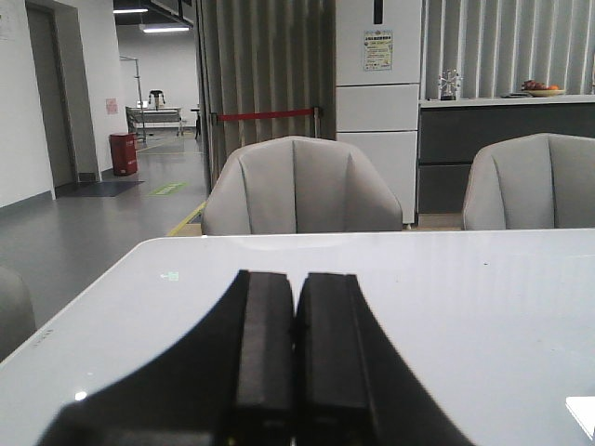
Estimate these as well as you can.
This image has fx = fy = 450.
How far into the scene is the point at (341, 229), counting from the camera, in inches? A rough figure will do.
46 inches

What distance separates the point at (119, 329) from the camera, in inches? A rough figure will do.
23 inches

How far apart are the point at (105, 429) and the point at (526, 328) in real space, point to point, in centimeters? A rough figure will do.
57 centimeters

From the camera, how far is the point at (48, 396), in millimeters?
446 millimeters

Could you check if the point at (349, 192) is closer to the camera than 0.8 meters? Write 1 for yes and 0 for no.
0

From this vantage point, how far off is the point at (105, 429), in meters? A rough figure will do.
0.06 meters

